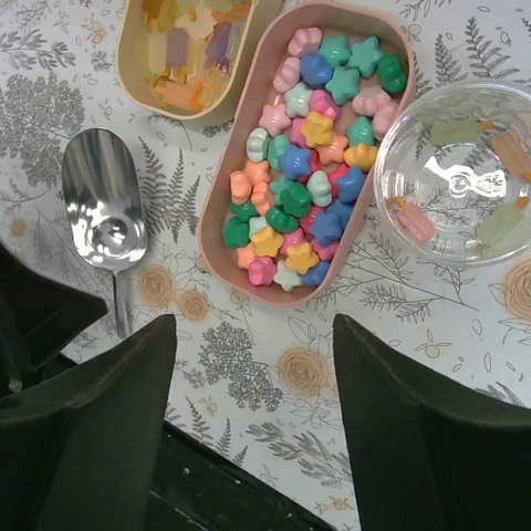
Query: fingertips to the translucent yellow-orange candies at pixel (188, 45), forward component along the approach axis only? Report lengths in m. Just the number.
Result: 0.262
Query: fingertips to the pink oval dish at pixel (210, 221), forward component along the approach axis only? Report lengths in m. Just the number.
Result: 0.150
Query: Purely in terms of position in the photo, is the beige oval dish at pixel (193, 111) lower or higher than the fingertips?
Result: Higher
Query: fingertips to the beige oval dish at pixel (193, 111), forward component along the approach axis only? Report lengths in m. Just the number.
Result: 0.218
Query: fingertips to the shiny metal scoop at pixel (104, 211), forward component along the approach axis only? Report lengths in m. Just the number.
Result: 0.198
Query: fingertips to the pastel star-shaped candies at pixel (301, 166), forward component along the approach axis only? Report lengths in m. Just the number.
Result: 0.157
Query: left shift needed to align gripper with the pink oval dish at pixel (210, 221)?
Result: Yep
